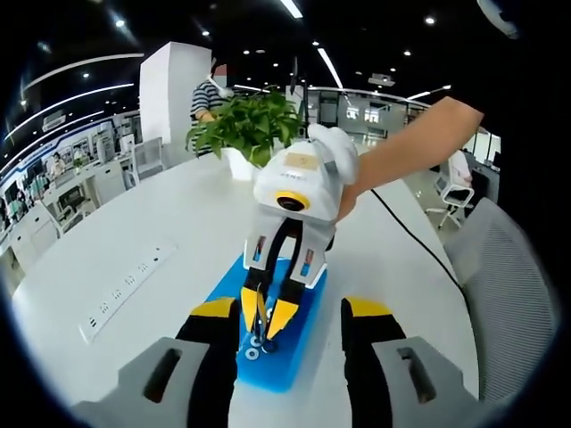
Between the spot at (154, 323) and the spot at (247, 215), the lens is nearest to the spot at (154, 323).
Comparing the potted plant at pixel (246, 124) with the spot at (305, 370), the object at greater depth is the potted plant at pixel (246, 124).
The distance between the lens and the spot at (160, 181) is 721 mm.
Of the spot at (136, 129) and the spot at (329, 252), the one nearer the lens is the spot at (329, 252).
